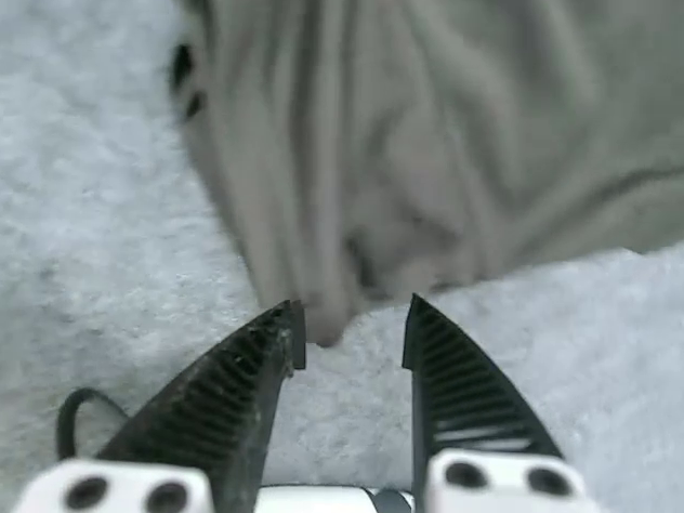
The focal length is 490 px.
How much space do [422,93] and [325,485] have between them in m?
0.174

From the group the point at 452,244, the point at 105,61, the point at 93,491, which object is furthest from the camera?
the point at 452,244

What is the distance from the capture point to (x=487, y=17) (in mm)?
154

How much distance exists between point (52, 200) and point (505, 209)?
153 mm

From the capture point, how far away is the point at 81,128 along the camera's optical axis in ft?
0.445

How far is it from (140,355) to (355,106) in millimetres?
112

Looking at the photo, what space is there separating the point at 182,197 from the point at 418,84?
82 mm

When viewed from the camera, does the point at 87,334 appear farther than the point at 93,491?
Yes

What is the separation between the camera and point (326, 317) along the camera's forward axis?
18.7cm

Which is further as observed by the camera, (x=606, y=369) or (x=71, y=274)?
(x=606, y=369)

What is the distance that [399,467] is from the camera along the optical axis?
24.0 centimetres

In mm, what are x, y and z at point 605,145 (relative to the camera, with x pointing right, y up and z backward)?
(100, 42, -189)

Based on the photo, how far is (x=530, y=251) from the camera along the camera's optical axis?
202 millimetres

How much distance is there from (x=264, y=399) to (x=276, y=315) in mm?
28

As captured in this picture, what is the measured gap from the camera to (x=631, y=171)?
19.8 cm

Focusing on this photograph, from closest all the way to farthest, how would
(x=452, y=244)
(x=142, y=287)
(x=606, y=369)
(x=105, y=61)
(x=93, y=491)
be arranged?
(x=93, y=491) → (x=105, y=61) → (x=142, y=287) → (x=452, y=244) → (x=606, y=369)

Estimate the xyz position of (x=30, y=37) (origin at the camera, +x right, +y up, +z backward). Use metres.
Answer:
(-0.079, 0.056, -0.124)

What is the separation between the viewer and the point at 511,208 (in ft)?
0.619

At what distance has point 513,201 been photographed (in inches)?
7.39

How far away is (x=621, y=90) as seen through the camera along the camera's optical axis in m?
0.181

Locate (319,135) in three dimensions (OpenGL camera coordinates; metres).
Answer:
(-0.007, 0.038, -0.155)

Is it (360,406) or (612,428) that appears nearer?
(360,406)

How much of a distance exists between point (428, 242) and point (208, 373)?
10.6cm
